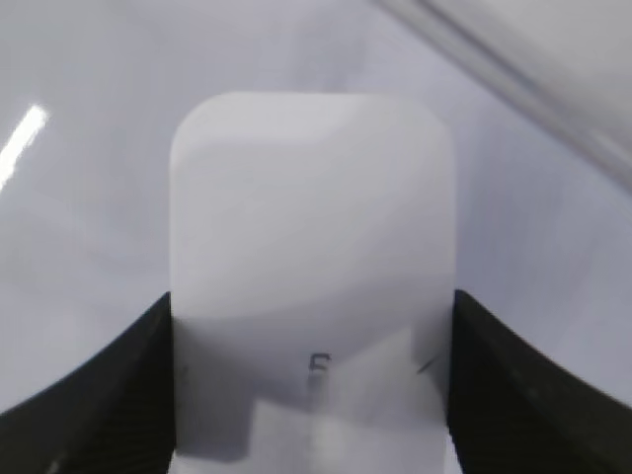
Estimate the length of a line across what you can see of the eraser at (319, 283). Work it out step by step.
Actual size ~ 5.9 cm
Edges: (171, 283), (453, 283)
Size in the image = 453 - 171 = 282 px
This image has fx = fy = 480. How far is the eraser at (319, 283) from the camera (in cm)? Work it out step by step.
Distance from the camera = focal length * actual size / size in the image = 480 * 5.9 / 282 = 10.0 cm
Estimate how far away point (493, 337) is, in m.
0.09
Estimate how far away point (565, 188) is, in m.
0.20
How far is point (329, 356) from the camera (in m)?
0.10
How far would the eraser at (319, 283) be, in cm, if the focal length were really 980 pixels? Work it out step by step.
Distance from the camera = focal length * actual size / size in the image = 980 * 5.9 / 282 = 20.5 cm
